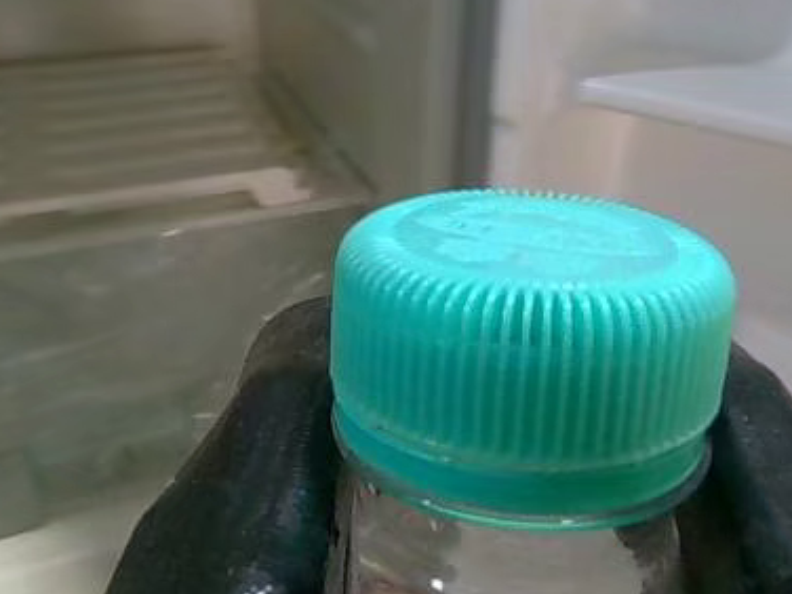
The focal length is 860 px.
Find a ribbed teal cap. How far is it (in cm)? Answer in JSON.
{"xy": [527, 357], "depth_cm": 5.9}
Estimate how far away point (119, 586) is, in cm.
6.0
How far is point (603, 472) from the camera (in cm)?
6.1
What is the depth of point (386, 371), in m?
0.063
